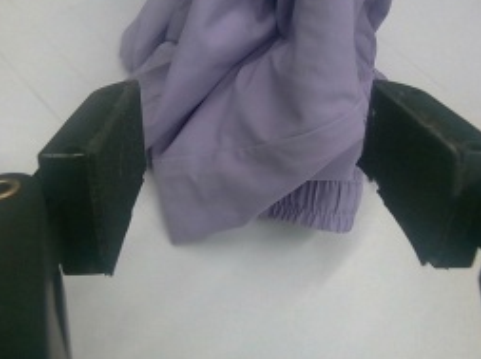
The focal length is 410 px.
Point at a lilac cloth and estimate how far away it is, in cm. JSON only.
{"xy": [250, 42], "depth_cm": 22.2}
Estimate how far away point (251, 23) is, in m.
0.222
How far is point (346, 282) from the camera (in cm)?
23.7
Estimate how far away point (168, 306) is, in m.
0.214
